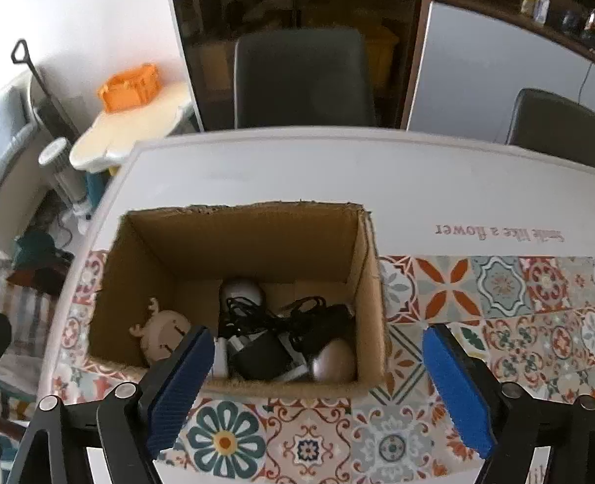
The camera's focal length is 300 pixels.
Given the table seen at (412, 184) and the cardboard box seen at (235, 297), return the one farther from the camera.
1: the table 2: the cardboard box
1: the table
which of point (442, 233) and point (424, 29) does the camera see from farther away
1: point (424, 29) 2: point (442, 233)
1: point (424, 29)
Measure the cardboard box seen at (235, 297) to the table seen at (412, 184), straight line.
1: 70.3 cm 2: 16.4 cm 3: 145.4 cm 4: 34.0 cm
4: 34.0 cm
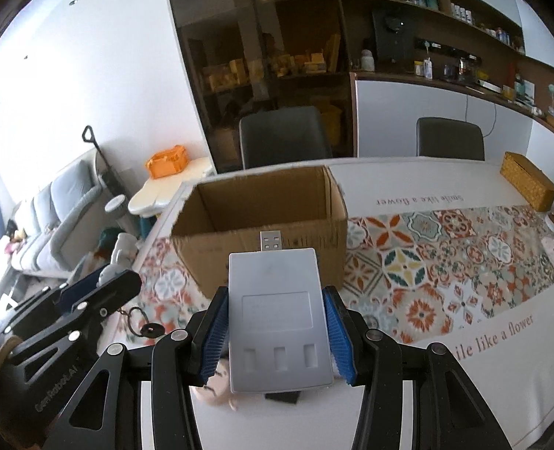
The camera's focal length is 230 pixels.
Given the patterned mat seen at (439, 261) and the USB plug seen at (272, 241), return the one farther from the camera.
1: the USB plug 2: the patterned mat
2: the patterned mat
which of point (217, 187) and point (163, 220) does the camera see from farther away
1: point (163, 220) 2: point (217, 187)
1: point (163, 220)
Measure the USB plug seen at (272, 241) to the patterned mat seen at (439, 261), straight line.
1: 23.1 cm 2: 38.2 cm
2: 38.2 cm
